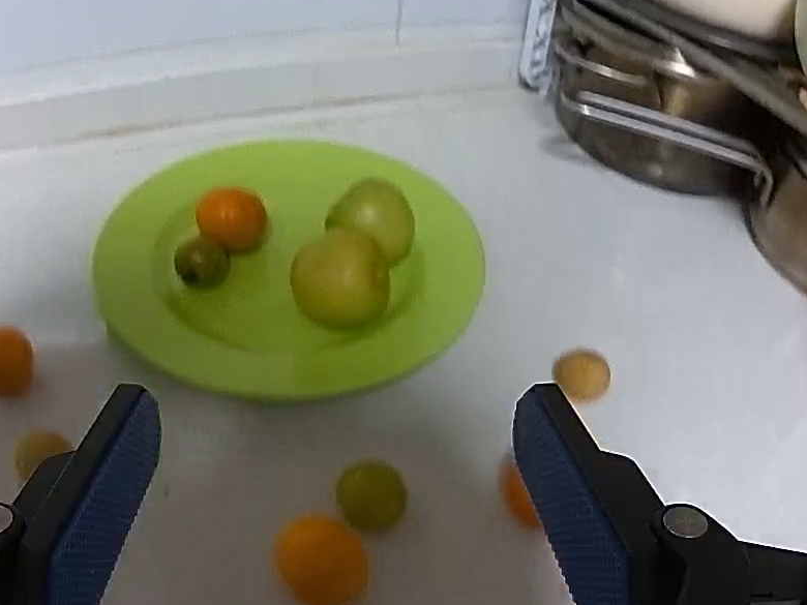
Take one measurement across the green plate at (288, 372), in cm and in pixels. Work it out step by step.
Actual size ~ 21.9 cm
Opposite edges: (92, 271), (485, 271)
Size in the image = 485 - 92 = 393 px
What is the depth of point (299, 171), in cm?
43.5
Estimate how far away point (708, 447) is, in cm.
27.1
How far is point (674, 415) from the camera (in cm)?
28.9
